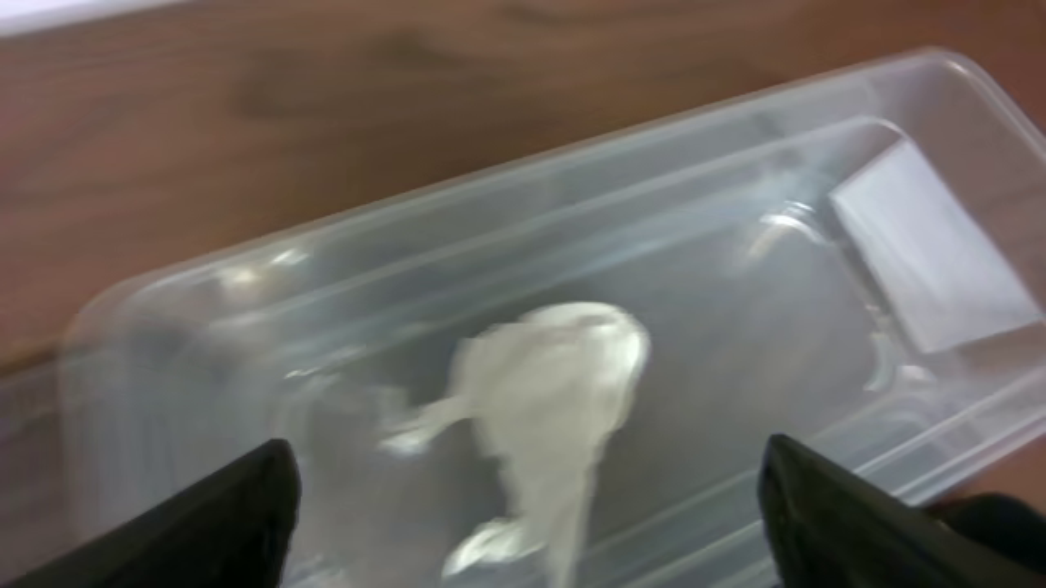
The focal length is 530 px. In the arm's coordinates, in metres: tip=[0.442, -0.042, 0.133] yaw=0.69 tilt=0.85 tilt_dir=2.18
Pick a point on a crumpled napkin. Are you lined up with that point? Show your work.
Crumpled napkin: at (548, 392)
Where the gripper would land if it went straight down: (490, 508)
Error right in the picture: about 0.024 m
Error up in the picture: about 0.046 m
Picture right, in the arm's axes = (cos(yaw), sin(yaw)) = (cos(0.69), sin(0.69)) = (0.771, 0.637)
Picture up, in the arm's axes = (-sin(yaw), cos(yaw)) = (-0.637, 0.771)
Move = error right * picture right + error up * picture up = 0.024 * (0.771, 0.637) + 0.046 * (-0.637, 0.771) = (-0.011, 0.051) m
Target = tip + move = (0.442, -0.042) + (-0.011, 0.051) = (0.431, 0.009) m
Distance to move = sqrt((-0.011)^2 + 0.051^2) = 0.052 m
Lined up (within 0.02 m)? 0.052 >= 0.02, so no
